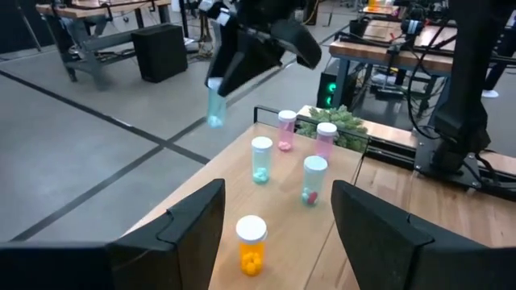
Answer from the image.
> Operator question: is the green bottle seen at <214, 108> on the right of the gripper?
nope
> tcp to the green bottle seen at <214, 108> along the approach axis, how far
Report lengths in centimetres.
23.4 centimetres
